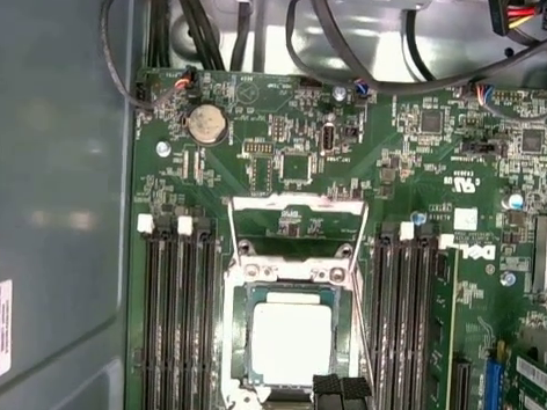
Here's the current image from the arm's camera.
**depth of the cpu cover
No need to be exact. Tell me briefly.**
0.25 m, roughly.

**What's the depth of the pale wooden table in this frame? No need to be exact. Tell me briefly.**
I don't see the pale wooden table anywhere in the frame.

